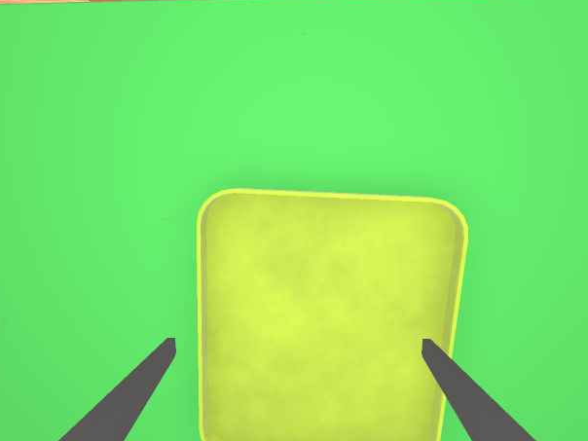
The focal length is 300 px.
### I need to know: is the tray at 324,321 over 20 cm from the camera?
yes

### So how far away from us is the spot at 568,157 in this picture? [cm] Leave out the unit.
21.2

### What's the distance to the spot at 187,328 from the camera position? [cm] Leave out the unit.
25.3

